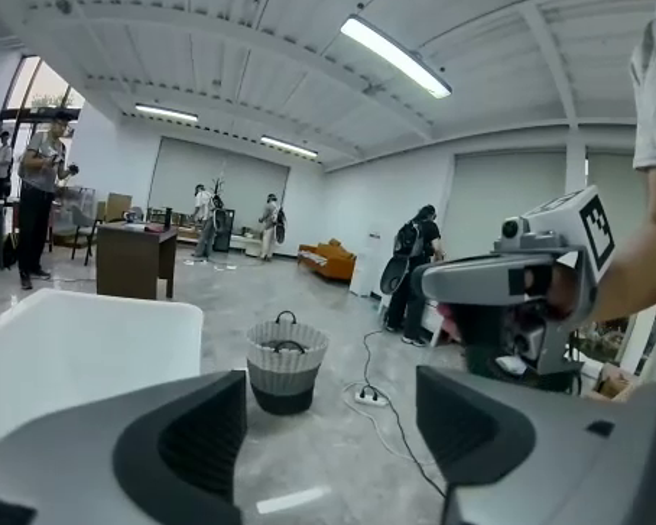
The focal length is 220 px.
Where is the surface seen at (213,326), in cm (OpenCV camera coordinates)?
(-102.4, 56.3, 177.4)

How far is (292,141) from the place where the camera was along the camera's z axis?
15.104ft

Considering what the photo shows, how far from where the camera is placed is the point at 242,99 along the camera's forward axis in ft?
10.065

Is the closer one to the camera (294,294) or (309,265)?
(294,294)

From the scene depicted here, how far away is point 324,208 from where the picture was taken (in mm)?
6229

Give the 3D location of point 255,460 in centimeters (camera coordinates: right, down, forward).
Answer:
(-32.3, 86.0, 72.5)

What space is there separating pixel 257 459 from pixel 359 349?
4.445 ft

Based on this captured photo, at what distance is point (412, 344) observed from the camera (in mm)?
2219

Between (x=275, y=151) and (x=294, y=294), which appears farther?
(x=275, y=151)

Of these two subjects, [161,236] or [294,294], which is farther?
[294,294]

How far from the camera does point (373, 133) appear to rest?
367.2cm

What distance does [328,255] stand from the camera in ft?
16.172

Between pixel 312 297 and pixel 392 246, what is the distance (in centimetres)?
167.2

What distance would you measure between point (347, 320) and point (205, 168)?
203.49 inches

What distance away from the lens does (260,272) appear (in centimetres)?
403.6

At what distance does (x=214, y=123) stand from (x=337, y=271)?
4.380 m

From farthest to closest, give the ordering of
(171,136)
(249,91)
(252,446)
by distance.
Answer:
(171,136), (249,91), (252,446)

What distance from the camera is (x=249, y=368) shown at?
1.048 metres

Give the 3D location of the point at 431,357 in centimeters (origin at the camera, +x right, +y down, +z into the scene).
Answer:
(104.5, 97.0, 197.5)

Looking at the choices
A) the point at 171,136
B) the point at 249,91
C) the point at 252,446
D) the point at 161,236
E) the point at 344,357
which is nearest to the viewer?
the point at 252,446

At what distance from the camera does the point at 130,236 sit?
3.968ft

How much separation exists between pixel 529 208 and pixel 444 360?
204.2cm

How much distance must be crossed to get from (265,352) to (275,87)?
11.416ft
